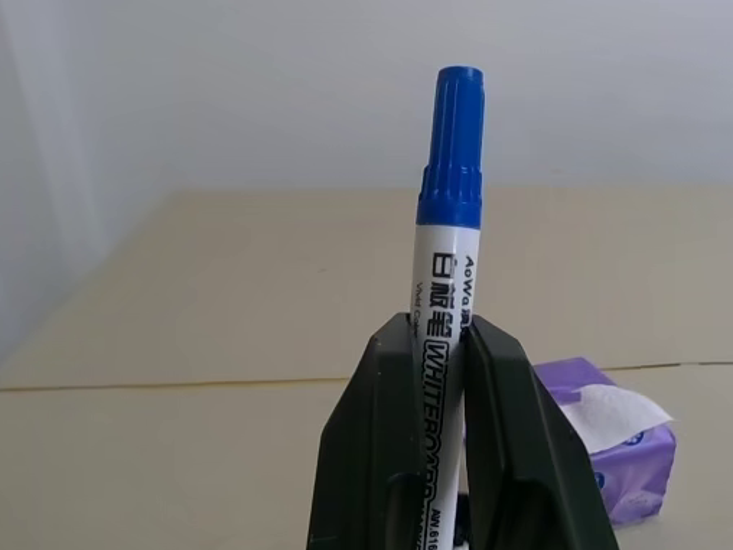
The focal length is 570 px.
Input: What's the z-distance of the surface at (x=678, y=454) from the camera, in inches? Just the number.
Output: 14.3
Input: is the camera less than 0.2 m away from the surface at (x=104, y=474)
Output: no
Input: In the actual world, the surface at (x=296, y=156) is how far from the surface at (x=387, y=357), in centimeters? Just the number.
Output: 90.1
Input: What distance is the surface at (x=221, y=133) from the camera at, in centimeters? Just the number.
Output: 96.3
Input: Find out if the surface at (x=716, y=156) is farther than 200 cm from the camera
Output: no
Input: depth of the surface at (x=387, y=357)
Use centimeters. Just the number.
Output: 10.2
